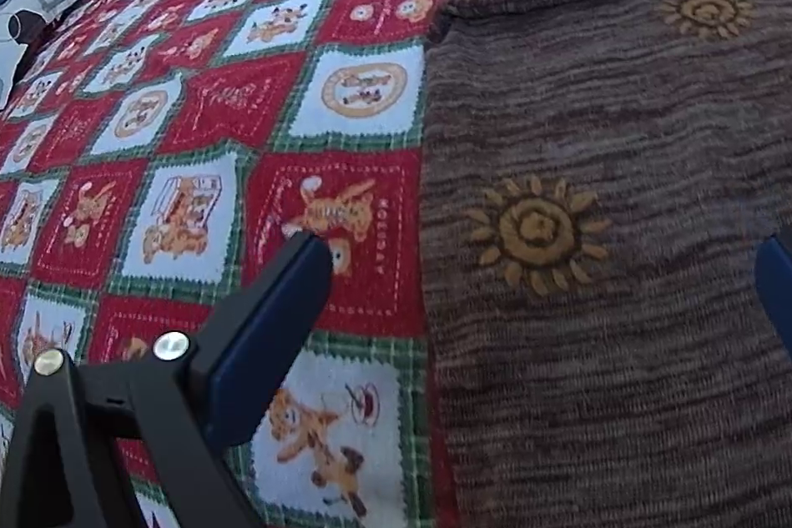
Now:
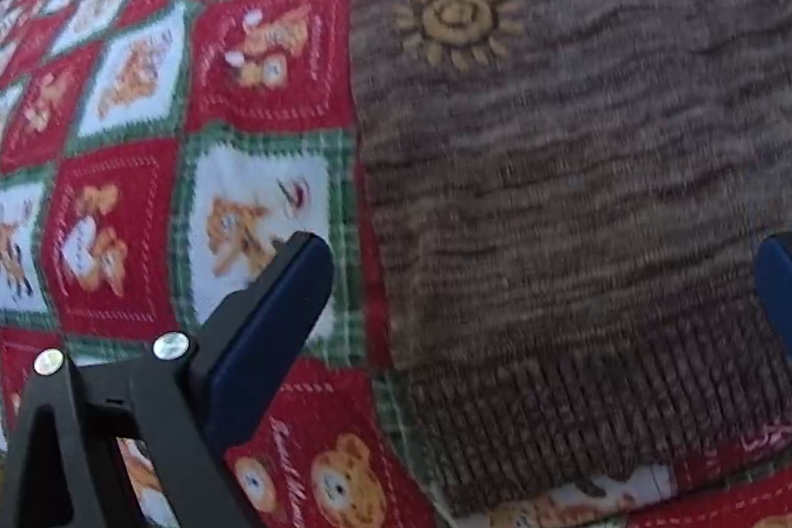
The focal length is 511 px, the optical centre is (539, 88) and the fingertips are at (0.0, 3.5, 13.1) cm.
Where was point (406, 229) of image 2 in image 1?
[481, 453]
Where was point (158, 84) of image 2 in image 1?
[208, 241]
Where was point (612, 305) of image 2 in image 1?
out of view
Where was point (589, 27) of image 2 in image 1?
[675, 258]
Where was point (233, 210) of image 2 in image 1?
[298, 407]
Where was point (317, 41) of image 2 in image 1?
[383, 227]
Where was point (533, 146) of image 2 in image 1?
[611, 383]
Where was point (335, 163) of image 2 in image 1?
[406, 374]
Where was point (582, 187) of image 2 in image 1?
[657, 427]
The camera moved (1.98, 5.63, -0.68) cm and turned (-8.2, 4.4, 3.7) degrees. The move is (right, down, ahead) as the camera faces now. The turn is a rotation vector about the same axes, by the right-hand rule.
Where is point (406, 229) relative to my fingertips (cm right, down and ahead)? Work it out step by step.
In image 1: (481, 453)
Lens distortion: too large to triangulate
Depth ≈ 15.9 cm
Right of the camera ≈ -4.4 cm
Down from the camera ≈ 4.6 cm
From the fingertips = (right, down, depth) - fingertips = (-4.4, 4.6, 15.9) - (0.0, 3.5, 13.1) = (-4.4, 1.1, 2.8) cm
Is that point where the fingertips would close? no
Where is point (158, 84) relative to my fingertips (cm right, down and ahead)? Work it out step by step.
In image 1: (208, 241)
Lens distortion: too large to triangulate
Depth ≈ 19.7 cm
Right of the camera ≈ -18.5 cm
Down from the camera ≈ -0.2 cm
From the fingertips = (right, down, depth) - fingertips = (-18.5, -0.2, 19.7) - (0.0, 3.5, 13.1) = (-18.5, -3.7, 6.6) cm
Is that point where the fingertips would close? no
